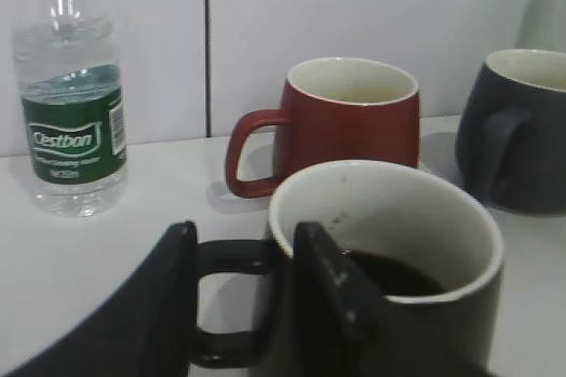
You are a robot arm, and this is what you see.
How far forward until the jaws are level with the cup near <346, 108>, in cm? Approximately 17.3 centimetres.
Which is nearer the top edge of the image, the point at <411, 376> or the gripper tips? The gripper tips are nearer the top of the image than the point at <411, 376>.
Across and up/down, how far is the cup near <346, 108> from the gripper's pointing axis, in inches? Move the gripper 2.3 inches right and 0.9 inches down.
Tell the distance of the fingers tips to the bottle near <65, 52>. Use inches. roughly 8.6 inches
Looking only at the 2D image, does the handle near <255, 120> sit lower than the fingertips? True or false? False.
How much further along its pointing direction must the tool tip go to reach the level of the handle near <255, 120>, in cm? About 19.2 centimetres, forward only.
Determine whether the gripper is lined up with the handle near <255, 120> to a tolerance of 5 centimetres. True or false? true
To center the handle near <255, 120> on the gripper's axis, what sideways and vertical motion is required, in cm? You'd move 0.9 centimetres right and 3.8 centimetres down.
